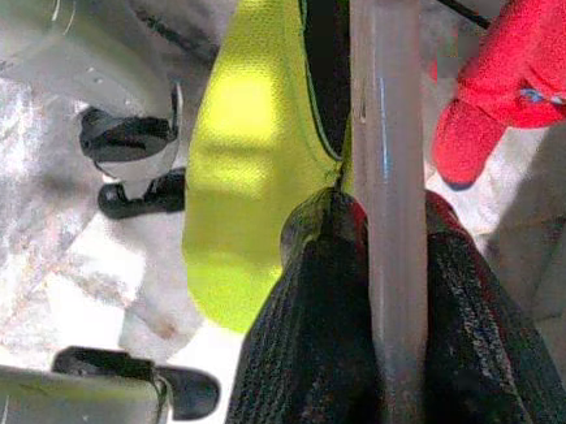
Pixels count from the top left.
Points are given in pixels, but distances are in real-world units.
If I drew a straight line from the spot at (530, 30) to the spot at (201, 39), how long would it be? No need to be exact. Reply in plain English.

My estimate is 65 centimetres.

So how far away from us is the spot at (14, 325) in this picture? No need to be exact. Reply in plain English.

Looks like 74 centimetres.

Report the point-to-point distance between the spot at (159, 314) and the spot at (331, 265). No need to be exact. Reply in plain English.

About 72 centimetres, straight-line.

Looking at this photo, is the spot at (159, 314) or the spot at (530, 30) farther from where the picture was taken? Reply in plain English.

My answer is the spot at (159, 314).

